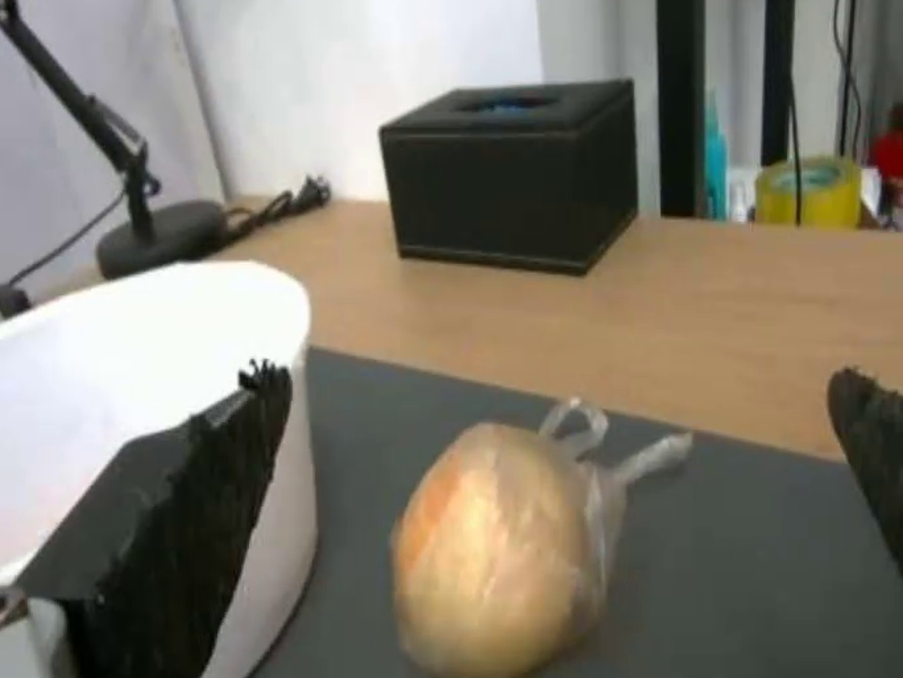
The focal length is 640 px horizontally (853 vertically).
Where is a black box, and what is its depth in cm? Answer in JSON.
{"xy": [517, 177], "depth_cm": 52.9}
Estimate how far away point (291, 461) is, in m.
0.284
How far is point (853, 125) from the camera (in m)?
1.715
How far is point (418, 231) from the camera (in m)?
0.606
